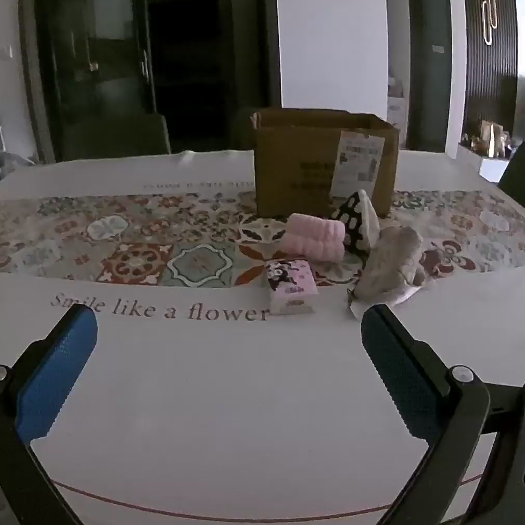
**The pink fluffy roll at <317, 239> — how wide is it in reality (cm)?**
about 5.1 centimeters

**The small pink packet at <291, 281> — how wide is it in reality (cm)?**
about 5.0 centimeters

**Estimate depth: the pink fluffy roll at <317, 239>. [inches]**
about 14.9 inches

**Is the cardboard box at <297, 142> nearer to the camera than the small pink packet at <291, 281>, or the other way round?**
the small pink packet

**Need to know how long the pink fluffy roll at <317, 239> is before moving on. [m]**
about 0.074 meters

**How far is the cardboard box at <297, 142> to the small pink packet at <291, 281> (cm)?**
about 22.2 centimeters

